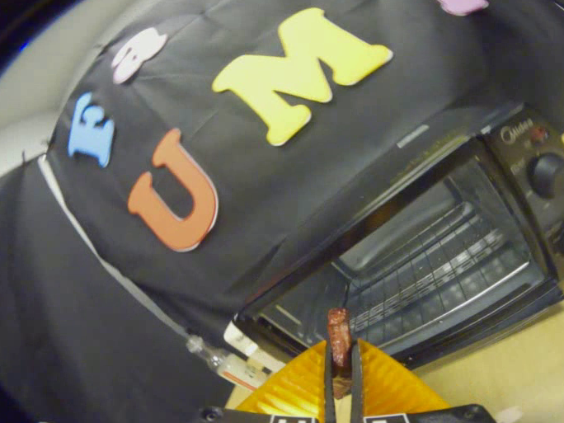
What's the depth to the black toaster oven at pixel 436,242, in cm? about 33.6 centimeters
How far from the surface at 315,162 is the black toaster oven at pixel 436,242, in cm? about 32.1 centimeters
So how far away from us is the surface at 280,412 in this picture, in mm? about 67 millimeters
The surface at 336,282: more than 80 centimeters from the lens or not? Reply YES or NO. NO
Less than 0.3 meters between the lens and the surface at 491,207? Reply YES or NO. YES
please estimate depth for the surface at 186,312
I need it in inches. about 30.2 inches
